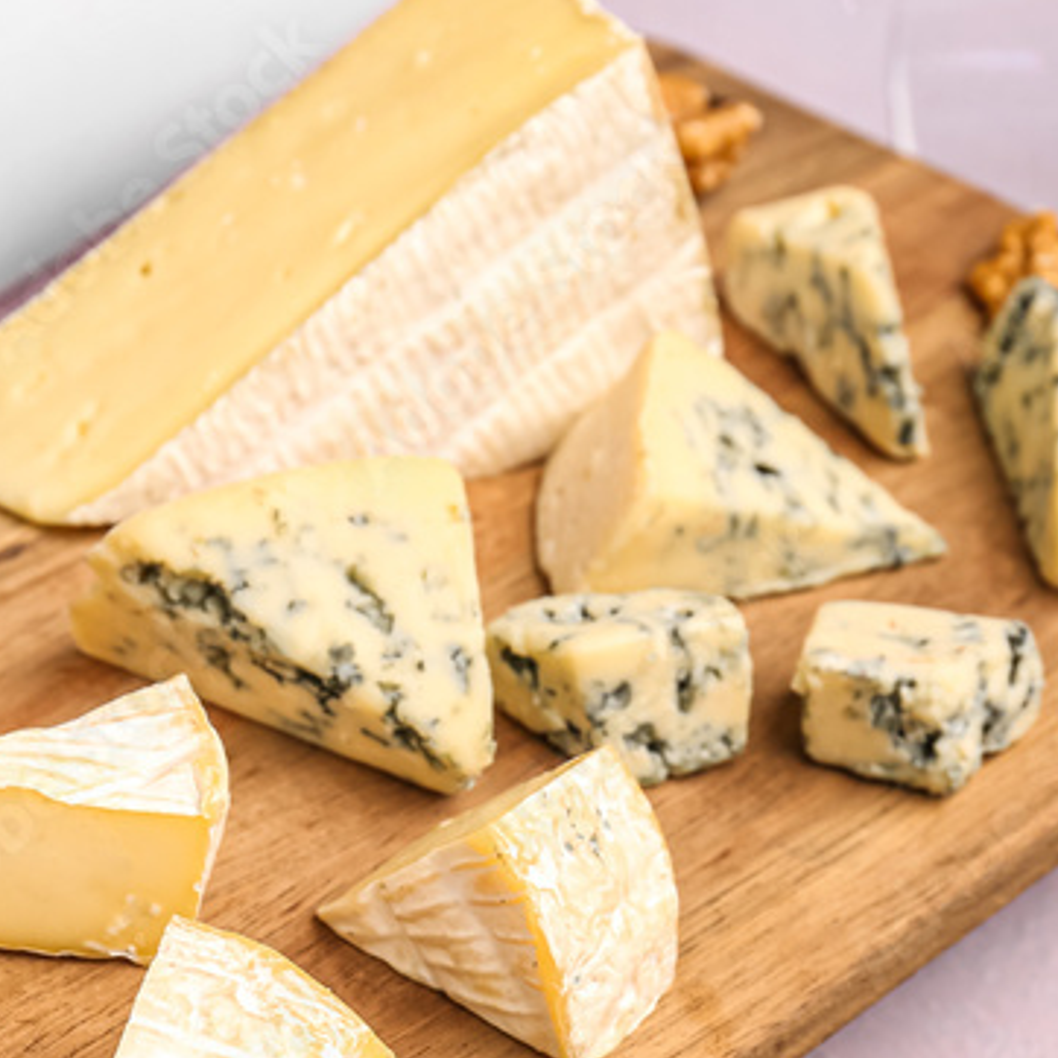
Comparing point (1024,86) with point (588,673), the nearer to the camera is point (588,673).
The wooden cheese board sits 585mm from the camera.
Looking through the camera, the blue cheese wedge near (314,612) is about 587mm away.
